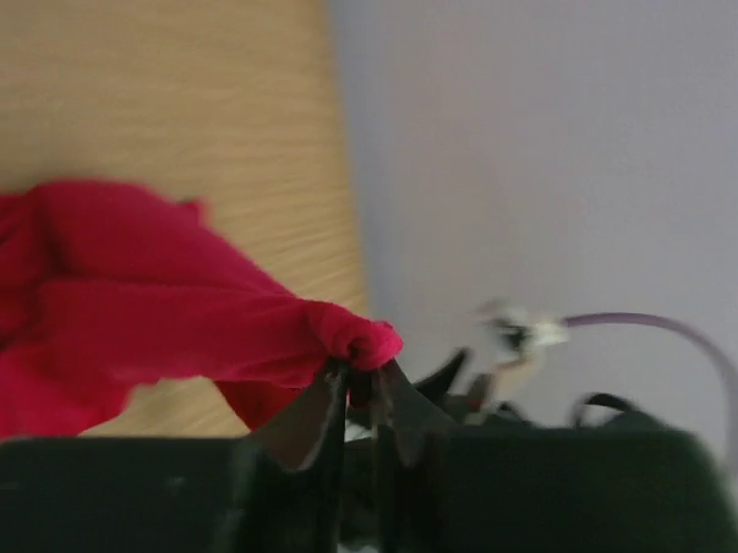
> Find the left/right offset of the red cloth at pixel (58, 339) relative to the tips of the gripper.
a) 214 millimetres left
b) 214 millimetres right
a)
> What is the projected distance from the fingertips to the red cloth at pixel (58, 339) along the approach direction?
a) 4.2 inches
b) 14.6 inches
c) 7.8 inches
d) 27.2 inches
a)
